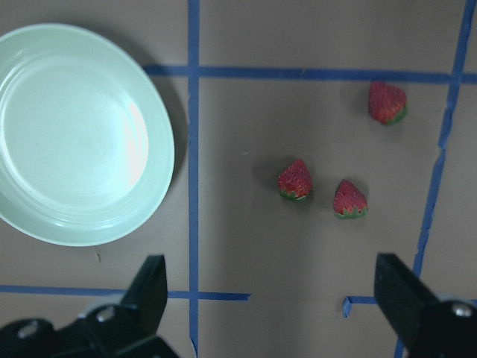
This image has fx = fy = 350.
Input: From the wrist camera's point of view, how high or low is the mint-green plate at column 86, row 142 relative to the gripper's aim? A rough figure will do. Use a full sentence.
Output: In the wrist camera image, the vertical offset of the mint-green plate from the gripper's pointing line is 36 mm up.
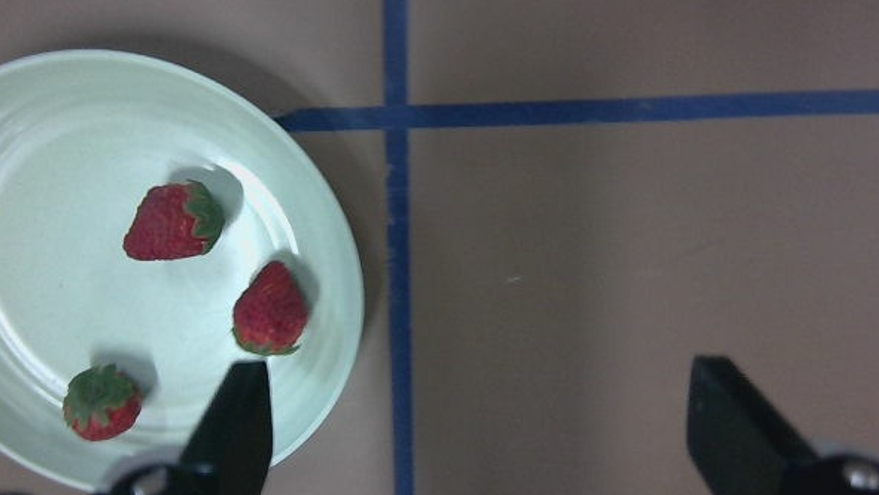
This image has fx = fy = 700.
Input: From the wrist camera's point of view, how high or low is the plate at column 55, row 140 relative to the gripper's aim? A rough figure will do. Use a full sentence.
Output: In the wrist camera image, the vertical offset of the plate from the gripper's pointing line is 40 mm up.
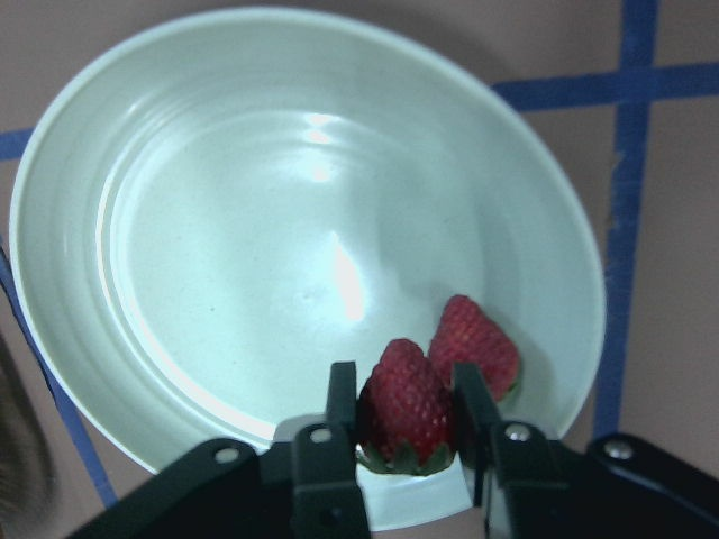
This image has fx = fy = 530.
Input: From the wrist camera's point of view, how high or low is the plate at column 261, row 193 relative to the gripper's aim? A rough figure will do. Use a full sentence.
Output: In the wrist camera image, the vertical offset of the plate from the gripper's pointing line is 58 mm up.
